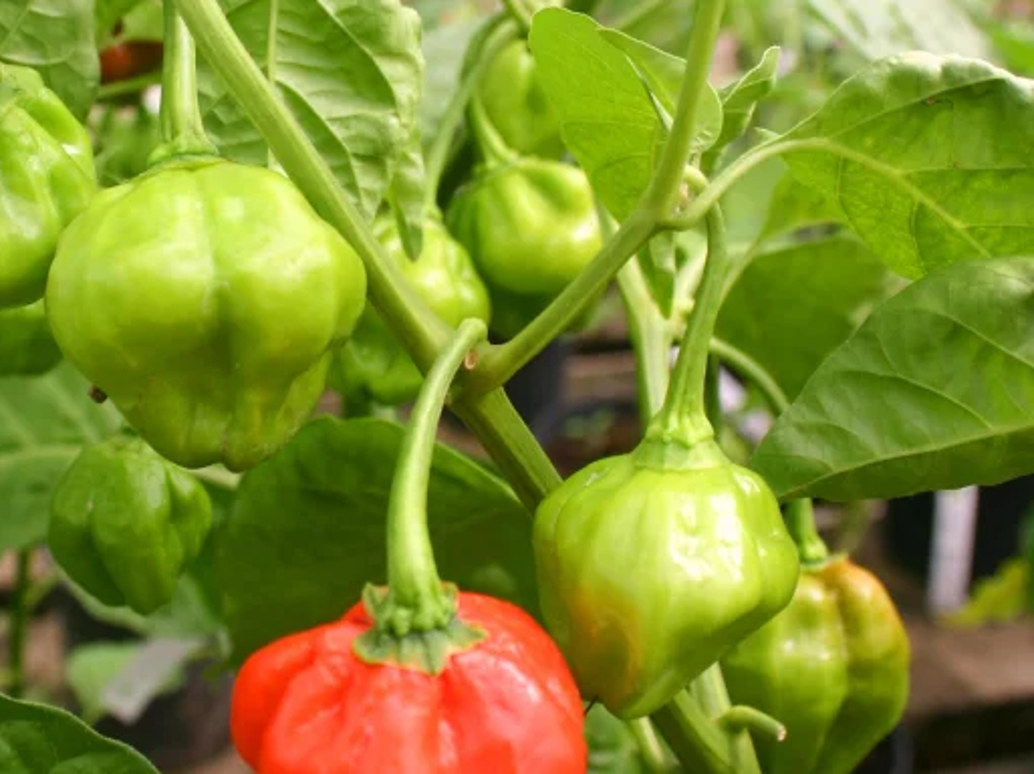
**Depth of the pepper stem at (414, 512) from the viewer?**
11.4 in, roughly.

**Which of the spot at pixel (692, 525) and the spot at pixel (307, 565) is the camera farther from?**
The spot at pixel (307, 565) is deeper.

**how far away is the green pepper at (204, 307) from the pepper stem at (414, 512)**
I get 1.5 in.

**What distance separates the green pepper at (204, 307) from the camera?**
Maybe 11.1 in.

